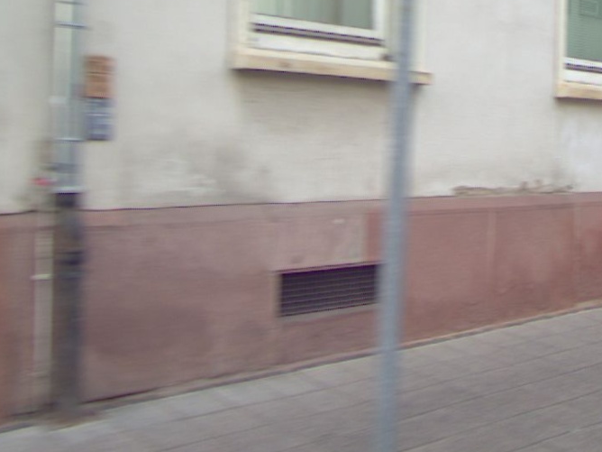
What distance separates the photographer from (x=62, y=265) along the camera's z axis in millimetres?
4349

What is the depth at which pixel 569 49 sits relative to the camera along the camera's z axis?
8.09 m

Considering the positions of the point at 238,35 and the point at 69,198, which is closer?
the point at 69,198

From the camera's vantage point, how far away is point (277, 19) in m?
5.36

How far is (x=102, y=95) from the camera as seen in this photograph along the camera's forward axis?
14.7ft

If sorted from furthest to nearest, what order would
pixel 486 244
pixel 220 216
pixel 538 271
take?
pixel 538 271 → pixel 486 244 → pixel 220 216

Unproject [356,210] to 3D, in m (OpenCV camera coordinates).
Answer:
(0.34, -0.09, 5.48)

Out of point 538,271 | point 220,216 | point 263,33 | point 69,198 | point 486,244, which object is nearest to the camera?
point 69,198

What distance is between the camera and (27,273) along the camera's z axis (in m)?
4.28

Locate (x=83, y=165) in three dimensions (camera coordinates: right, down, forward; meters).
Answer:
(-1.07, -0.29, 4.49)

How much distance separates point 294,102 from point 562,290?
9.56ft

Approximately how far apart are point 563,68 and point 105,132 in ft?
12.6

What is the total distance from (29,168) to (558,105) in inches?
164

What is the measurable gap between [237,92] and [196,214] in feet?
2.34

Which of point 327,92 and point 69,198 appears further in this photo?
point 327,92

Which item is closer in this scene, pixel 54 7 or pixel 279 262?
pixel 54 7

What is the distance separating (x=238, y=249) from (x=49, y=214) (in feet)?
3.57

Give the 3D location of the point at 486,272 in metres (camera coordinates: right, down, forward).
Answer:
(1.32, 0.31, 6.31)

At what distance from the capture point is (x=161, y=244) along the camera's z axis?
15.5 feet

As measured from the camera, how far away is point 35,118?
14.2 feet

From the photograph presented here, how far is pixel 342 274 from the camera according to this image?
5.64 metres

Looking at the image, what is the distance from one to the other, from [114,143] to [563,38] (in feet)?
12.6

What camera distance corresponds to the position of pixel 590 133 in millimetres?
7080
